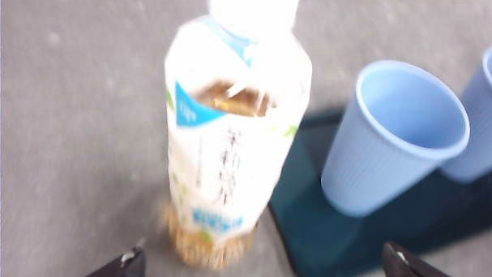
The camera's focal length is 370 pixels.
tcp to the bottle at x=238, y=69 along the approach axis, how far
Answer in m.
It's 0.036 m.
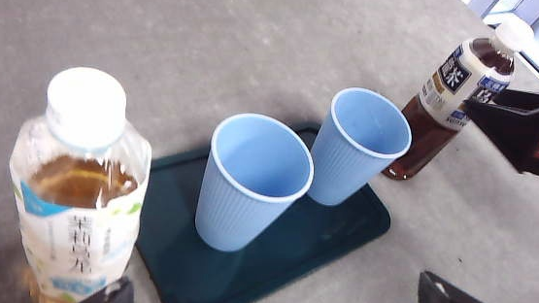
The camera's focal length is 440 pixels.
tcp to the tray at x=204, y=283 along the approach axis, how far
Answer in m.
It's 0.218 m.
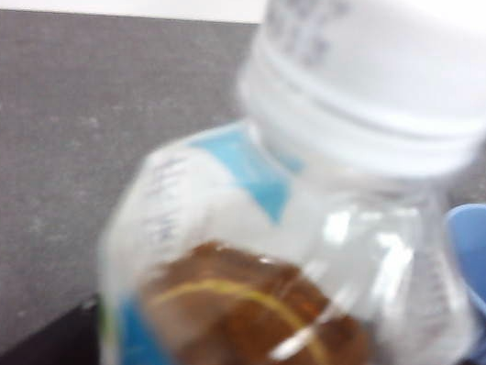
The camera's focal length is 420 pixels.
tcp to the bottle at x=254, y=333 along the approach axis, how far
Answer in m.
It's 0.011 m.
